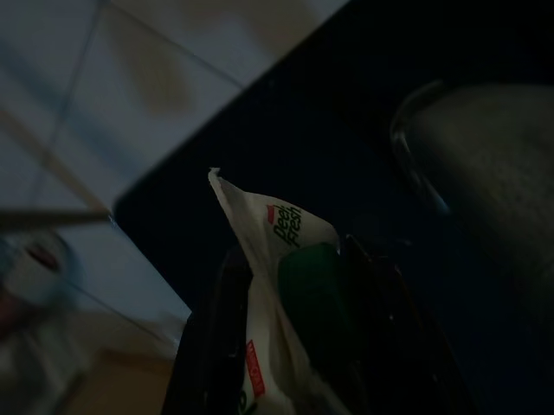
Taking depth into account, what's the distance between the spot at pixel (233, 116) and the spot at pixel (304, 392)? -> 62.5 centimetres.
Taking depth into account, what's the distance between the spot at pixel (43, 379) and the spot at pixel (169, 320)? -> 35.4 centimetres.
Taking depth into account, what's the distance between the spot at pixel (180, 29) and the spot at pixel (52, 367)? -> 79.9 centimetres.
distance camera the spot at pixel (251, 99) -> 63.9 centimetres.
